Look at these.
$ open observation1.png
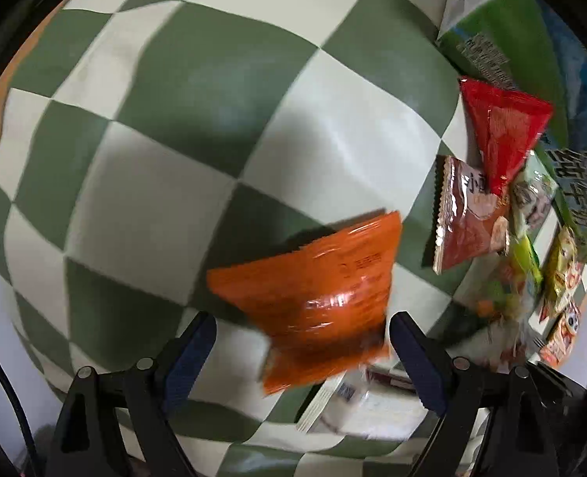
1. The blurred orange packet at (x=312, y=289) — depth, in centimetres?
Approximately 9.1 centimetres.
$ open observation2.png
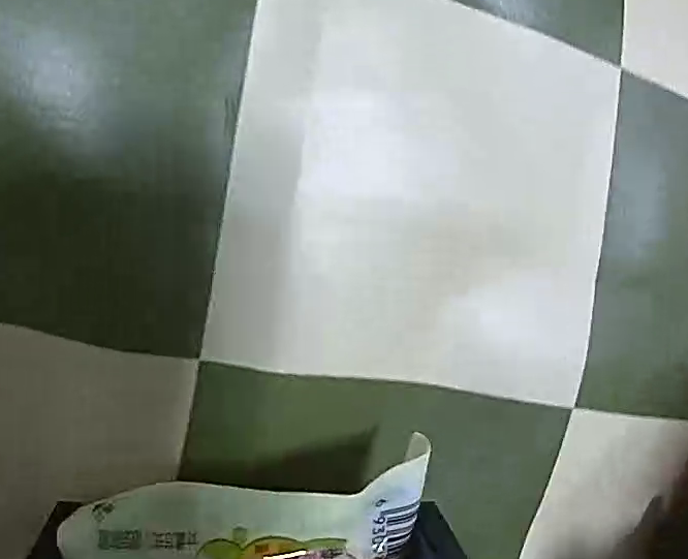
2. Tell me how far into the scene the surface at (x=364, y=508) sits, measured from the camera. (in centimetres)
Approximately 10.0 centimetres.
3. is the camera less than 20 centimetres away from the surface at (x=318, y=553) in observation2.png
Yep.
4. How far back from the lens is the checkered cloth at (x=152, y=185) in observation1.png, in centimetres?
Approximately 8.3 centimetres.
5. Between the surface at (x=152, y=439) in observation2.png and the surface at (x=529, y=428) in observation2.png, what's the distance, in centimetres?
Approximately 7.1 centimetres.
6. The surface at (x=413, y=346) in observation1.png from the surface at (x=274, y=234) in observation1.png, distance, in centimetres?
Approximately 7.2 centimetres.
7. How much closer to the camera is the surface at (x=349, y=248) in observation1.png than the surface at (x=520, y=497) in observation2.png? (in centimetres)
3.2 centimetres.
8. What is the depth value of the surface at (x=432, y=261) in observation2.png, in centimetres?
Approximately 11.1 centimetres.
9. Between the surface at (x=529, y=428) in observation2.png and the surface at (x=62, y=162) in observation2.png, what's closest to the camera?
The surface at (x=62, y=162) in observation2.png.
